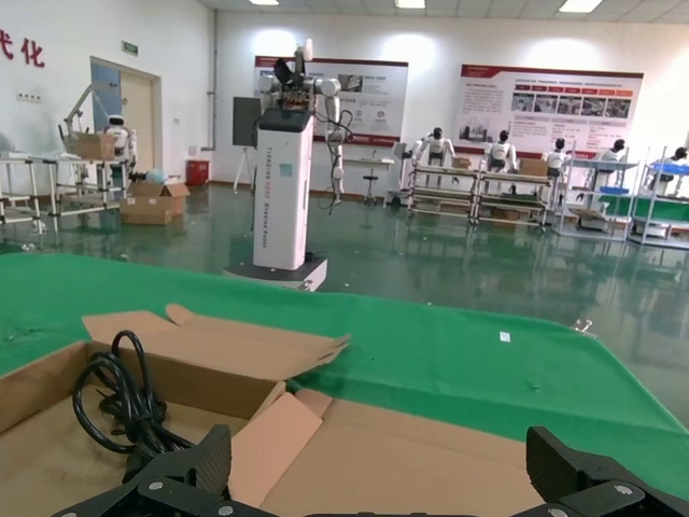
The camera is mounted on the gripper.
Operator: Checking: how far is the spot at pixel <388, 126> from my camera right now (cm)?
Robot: I'd estimate 655.1 centimeters.
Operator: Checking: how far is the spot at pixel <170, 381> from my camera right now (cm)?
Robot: I'd estimate 46.6 centimeters.
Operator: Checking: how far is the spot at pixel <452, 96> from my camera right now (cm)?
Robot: I'd estimate 631.8 centimeters.
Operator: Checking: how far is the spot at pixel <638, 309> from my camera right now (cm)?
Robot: I'd estimate 320.1 centimeters.
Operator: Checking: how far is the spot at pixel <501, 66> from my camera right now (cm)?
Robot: I'd estimate 608.2 centimeters.
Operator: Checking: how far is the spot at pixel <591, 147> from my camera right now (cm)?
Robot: I'd estimate 607.8 centimeters.
